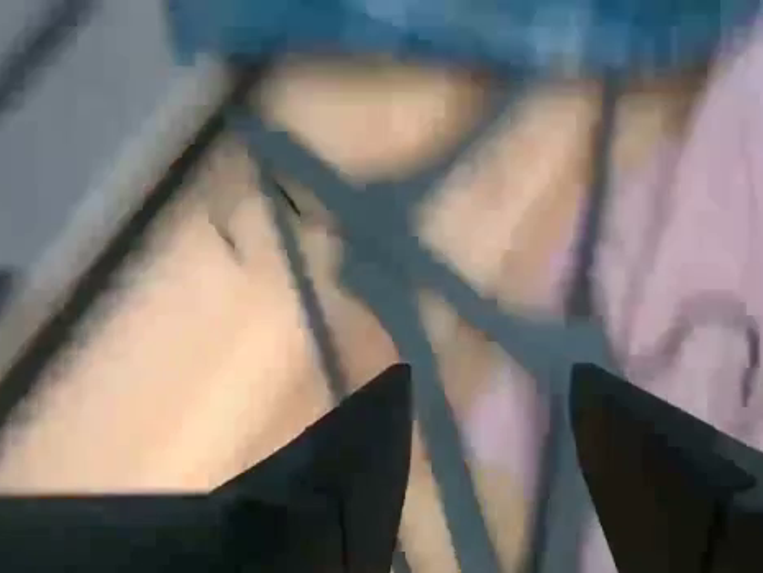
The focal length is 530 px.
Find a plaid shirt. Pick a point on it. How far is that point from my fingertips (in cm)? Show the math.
Where the fingertips would meet: pixel (497, 393), depth ≈ 11.0 cm
Plaid shirt: pixel (555, 35), depth ≈ 32.0 cm
Forward = object depth - fingertip depth = 32.0 - 11.0 = 21.0 cm
Right of the fingertips ≈ 5.5 cm
Down from the fingertips ≈ -18.0 cm
Straight-line distance = sqrt(forward^2 + right^2 + down^2) = sqrt(21.0^2 + 5.5^2 + (-18.0)^2) = 28.2 cm
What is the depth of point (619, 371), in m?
0.28
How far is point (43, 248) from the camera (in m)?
0.32
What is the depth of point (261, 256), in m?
0.33
